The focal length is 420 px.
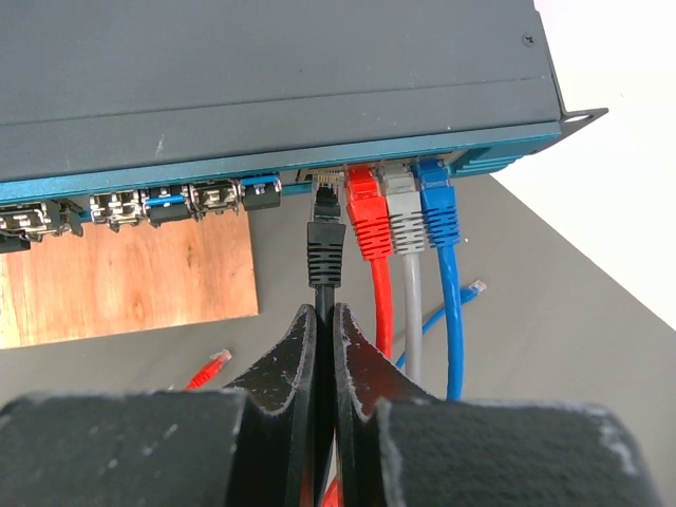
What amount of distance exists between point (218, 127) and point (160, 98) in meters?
0.019

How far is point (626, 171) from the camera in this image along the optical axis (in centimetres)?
51.2

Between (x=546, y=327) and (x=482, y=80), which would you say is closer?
(x=482, y=80)

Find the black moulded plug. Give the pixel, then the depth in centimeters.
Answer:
(325, 242), 14.2 centimeters

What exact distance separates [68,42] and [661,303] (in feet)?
2.022

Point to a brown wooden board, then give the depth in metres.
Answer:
[127,280], 0.384 metres

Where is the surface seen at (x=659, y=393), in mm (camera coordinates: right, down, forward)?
(379, 161, 483)

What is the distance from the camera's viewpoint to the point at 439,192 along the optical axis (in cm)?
15.8

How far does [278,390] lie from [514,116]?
122mm

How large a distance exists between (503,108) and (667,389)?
0.522 metres

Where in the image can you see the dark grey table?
[549,317]

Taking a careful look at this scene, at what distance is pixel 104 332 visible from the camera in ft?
1.226

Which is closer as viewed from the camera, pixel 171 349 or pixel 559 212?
pixel 171 349

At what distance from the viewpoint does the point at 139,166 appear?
119 mm

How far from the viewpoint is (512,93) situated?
0.144 metres

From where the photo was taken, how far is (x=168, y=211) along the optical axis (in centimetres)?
13.0

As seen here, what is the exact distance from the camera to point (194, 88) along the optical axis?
0.407ft

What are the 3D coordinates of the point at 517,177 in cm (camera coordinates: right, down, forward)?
(21.5, -9.4, 49.4)

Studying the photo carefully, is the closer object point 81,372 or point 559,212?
point 81,372

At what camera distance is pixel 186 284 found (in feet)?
1.293
